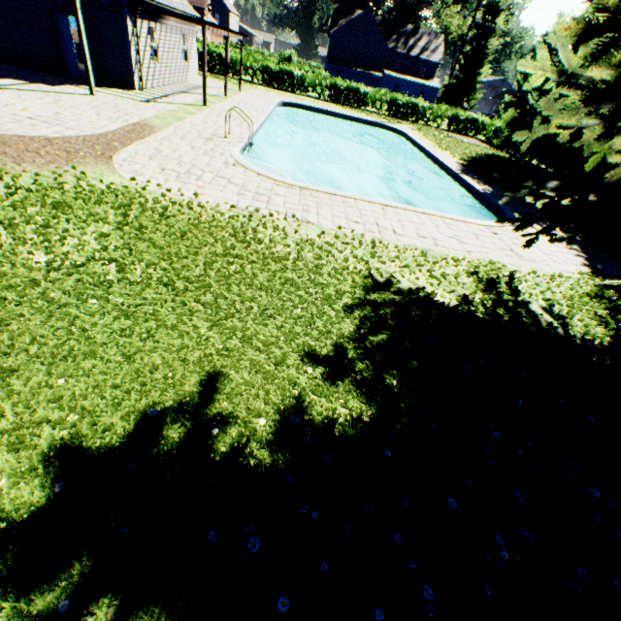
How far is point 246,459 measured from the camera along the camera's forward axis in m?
2.74

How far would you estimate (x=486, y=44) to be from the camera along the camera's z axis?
48.1 meters

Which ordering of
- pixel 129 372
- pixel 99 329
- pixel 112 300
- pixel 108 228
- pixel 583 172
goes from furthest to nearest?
pixel 583 172
pixel 108 228
pixel 112 300
pixel 99 329
pixel 129 372

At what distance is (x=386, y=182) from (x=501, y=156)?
10056mm

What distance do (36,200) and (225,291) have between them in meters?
3.98

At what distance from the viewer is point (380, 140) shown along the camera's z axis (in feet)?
84.0

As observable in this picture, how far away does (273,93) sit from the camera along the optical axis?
1056 inches

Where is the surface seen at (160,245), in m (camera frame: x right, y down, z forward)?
(-2.43, -1.06, 5.04)

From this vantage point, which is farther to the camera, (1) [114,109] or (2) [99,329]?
(1) [114,109]

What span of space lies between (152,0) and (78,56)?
649 centimetres

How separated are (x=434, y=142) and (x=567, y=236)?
2055 cm

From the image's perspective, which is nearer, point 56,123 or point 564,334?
point 564,334

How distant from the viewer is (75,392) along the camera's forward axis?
2.91 meters

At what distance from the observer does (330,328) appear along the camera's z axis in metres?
4.33

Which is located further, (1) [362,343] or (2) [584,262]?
(2) [584,262]

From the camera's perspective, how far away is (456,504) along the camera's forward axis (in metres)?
2.77

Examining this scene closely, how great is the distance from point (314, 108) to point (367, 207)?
20498mm

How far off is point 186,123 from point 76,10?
4.81 meters

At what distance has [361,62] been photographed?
187ft

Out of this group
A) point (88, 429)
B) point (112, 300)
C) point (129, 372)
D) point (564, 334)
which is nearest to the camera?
point (88, 429)

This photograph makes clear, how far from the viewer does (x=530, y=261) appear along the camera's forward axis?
26.2 ft

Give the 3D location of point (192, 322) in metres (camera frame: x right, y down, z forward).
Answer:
(-1.47, 0.15, 3.88)

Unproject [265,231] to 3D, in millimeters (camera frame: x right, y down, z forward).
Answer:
(-906, -1588, 6234)
